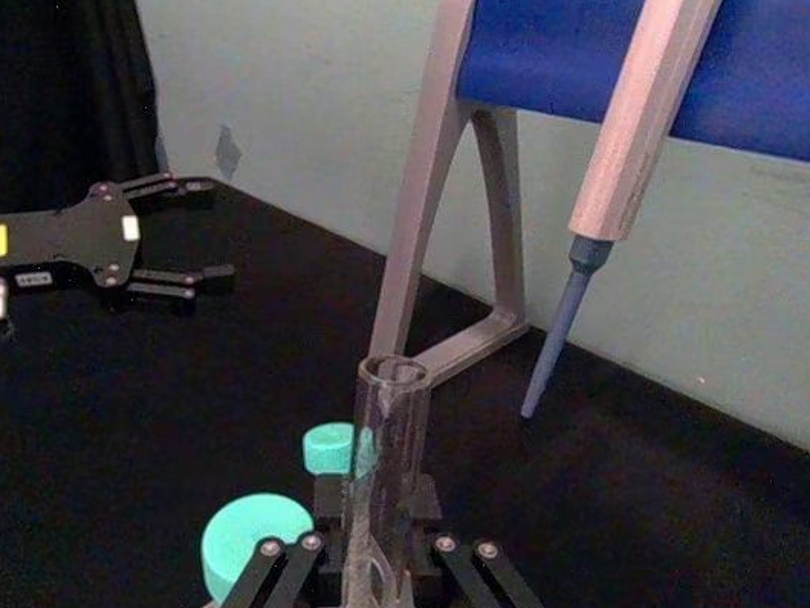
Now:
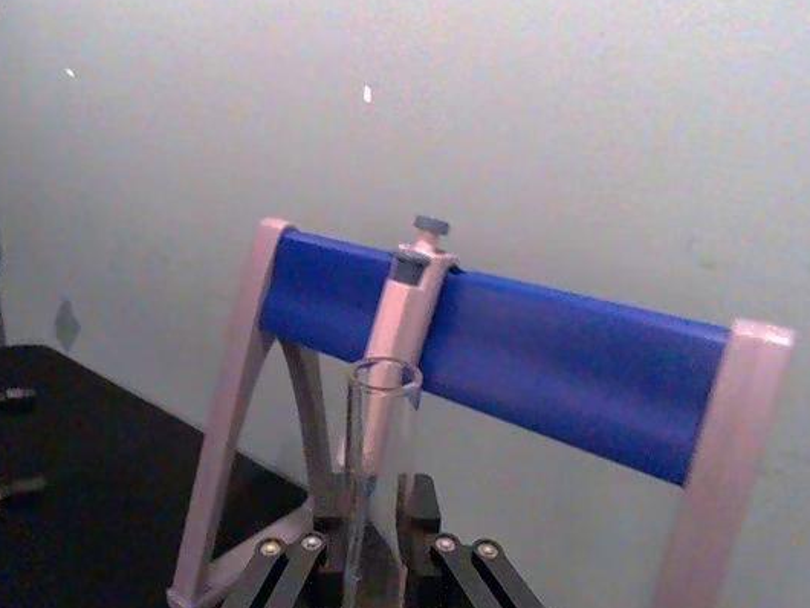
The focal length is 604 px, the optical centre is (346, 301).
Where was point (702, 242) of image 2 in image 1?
out of view
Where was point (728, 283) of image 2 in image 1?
out of view
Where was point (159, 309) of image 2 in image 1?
[322, 122]
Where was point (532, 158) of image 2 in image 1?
out of view
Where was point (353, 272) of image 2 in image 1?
[585, 0]
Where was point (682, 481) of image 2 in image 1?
out of view
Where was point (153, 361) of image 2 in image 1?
[318, 180]
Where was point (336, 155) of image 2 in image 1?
out of view
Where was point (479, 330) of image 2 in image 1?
[782, 45]
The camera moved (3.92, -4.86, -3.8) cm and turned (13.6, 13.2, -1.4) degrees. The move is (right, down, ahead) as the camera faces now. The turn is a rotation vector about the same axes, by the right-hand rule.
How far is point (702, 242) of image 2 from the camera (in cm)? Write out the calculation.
Match in image 1: out of view, so can't triangulate
Depth by eye ≈ 33.9 cm
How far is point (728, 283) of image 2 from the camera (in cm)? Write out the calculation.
Match in image 1: out of view, so can't triangulate
Depth by eye ≈ 33.5 cm
